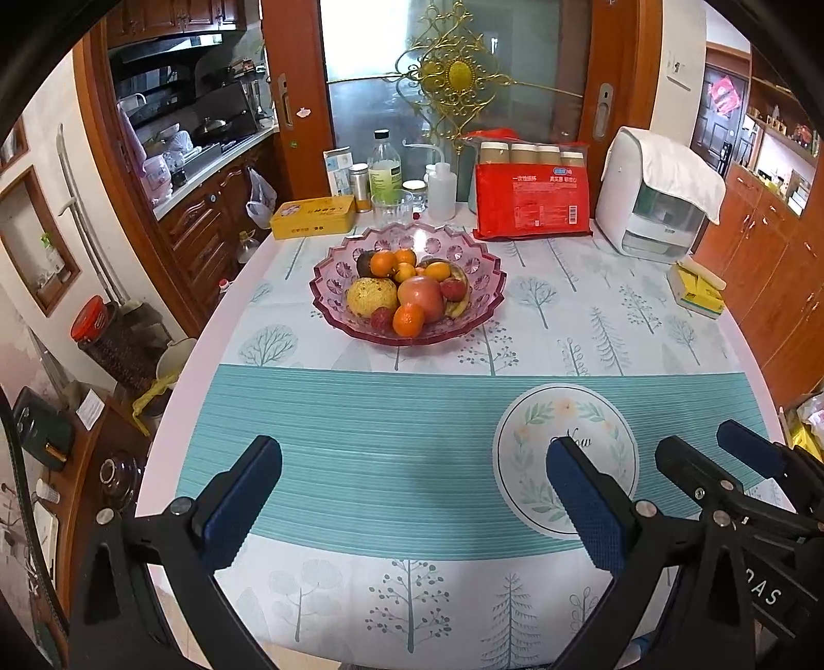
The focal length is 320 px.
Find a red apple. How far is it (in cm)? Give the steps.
Location: (422, 291)
Endpoints: (404, 281), (444, 311)
Size in the image = √((444 − 404)² + (311 − 281)²) = 50 px
Real size ≈ 6.8 cm
Depth = focal length × real size ÷ size in the image = 320 × 6.8 ÷ 50 = 43.5 cm
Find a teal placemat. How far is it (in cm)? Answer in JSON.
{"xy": [387, 459], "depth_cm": 34.3}
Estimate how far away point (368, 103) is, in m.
0.575
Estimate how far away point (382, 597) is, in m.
0.245
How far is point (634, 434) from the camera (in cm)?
33.9
